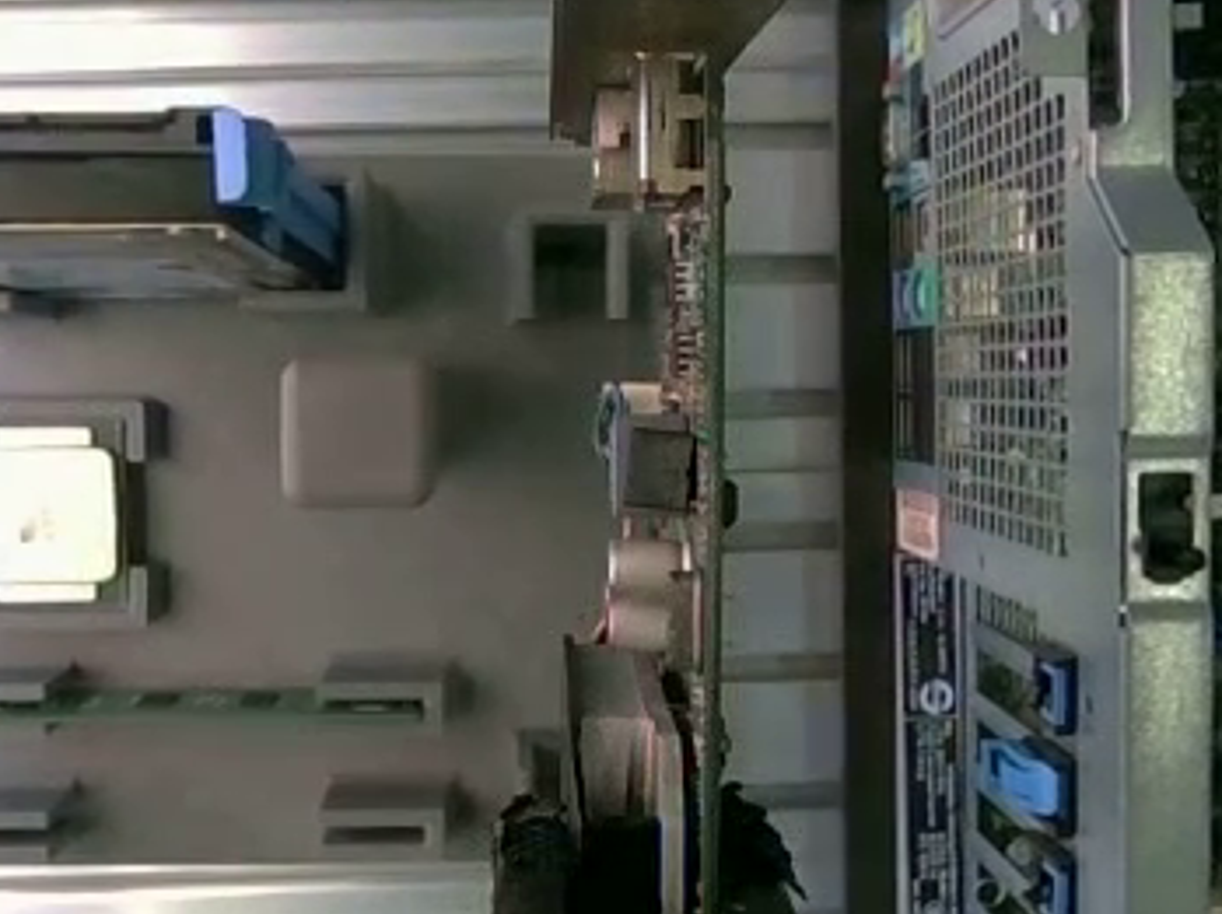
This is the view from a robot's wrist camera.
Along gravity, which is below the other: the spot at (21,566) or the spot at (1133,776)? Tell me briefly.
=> It's the spot at (21,566).
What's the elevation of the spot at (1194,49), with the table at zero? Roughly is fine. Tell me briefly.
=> Its height is 2 cm.
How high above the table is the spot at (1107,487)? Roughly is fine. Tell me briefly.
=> Its height is 16 cm.
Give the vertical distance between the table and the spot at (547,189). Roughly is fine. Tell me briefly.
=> It's 0 cm up.
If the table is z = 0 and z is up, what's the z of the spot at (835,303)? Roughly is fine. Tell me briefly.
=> Its height is 0 cm.
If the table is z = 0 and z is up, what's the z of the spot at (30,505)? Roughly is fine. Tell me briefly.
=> It's 2 cm up.
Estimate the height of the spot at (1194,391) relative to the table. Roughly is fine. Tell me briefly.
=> It's 17 cm up.
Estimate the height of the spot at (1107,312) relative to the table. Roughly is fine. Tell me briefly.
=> It's 16 cm up.
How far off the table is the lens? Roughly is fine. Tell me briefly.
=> The camera is at 41 cm.
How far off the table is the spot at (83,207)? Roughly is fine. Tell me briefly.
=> It's 16 cm up.
